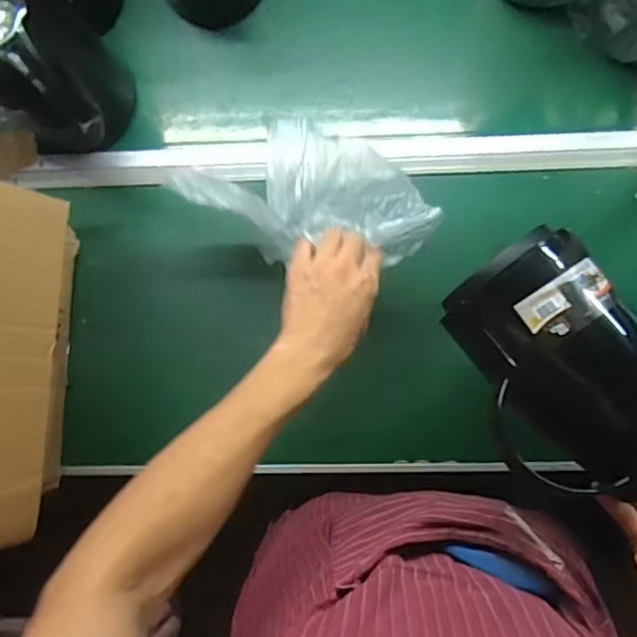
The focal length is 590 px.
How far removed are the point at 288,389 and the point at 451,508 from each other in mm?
181

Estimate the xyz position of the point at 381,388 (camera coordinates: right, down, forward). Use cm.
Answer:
(7.3, 8.1, 68.1)

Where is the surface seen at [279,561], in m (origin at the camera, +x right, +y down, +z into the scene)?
(-0.036, 0.229, 0.554)

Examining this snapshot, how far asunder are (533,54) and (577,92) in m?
0.08

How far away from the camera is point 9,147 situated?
22.46 inches

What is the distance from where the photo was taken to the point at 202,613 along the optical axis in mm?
953

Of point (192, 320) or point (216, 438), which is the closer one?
point (216, 438)

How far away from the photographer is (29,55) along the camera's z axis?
0.51 meters

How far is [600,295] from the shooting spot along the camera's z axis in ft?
1.46

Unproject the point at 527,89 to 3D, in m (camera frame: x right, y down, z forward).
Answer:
(0.275, -0.302, 0.776)

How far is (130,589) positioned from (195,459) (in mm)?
90

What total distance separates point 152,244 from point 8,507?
1.055ft

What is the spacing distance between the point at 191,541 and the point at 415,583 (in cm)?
16.1

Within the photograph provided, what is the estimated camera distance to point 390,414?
2.213 feet

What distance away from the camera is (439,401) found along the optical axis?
2.184ft

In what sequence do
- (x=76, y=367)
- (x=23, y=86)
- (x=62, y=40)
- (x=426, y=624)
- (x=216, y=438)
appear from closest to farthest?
(x=426, y=624)
(x=216, y=438)
(x=23, y=86)
(x=62, y=40)
(x=76, y=367)

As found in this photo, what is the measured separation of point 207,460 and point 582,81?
63.7 cm

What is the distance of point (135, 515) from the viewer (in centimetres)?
37.7

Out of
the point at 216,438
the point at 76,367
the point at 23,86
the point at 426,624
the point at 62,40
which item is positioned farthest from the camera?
the point at 76,367

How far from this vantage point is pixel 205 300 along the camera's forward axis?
71.0 cm

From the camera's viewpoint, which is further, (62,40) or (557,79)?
(557,79)

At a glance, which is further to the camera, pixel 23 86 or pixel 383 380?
pixel 383 380

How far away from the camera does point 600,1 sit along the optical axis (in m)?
0.61
